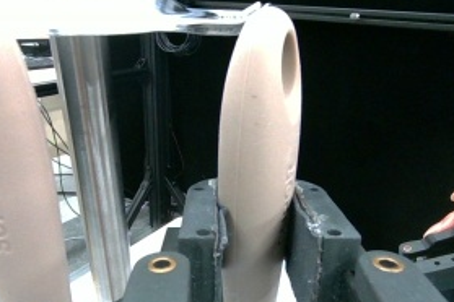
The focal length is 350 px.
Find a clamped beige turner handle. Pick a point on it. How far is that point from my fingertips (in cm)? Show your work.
Where the fingertips would meet: pixel (254, 207), depth: about 11.4 cm
Clamped beige turner handle: pixel (254, 151), depth: about 8.6 cm
Forward = object depth - fingertip depth = 8.6 - 11.4 = -2.8 cm
Right of the fingertips: about -0.2 cm
Down from the fingertips: about -1.5 cm
Straight-line distance = sqrt(forward^2 + right^2 + down^2) = sqrt((-2.8)^2 + (-0.2)^2 + (-1.5)^2) = 3.2 cm
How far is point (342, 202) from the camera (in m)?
1.195
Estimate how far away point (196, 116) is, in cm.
141.6
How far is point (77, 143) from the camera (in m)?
0.124
